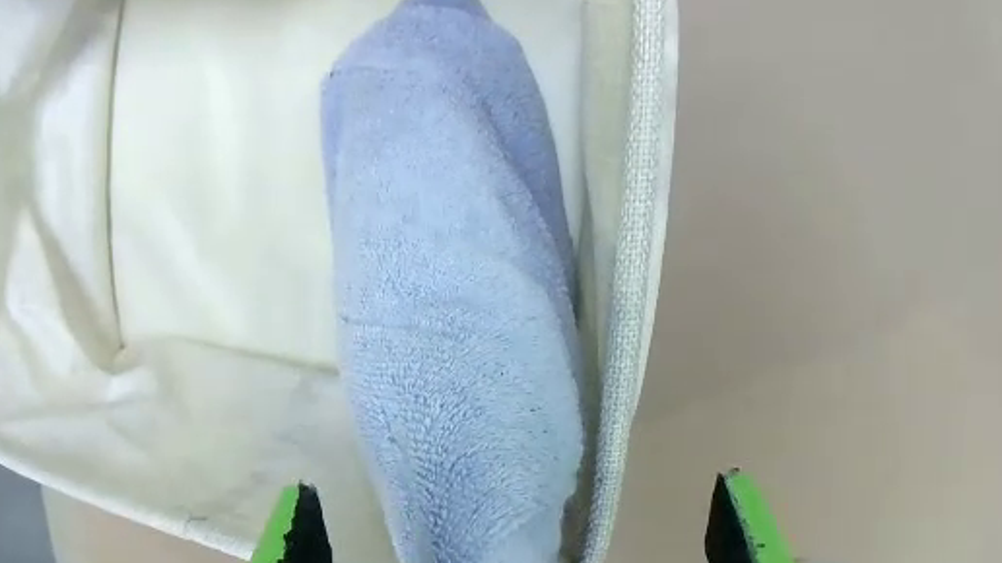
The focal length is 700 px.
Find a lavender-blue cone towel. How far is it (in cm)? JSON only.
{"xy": [453, 362], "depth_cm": 16.1}
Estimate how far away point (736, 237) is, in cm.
28.4
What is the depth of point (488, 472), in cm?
13.9
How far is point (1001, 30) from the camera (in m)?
0.239
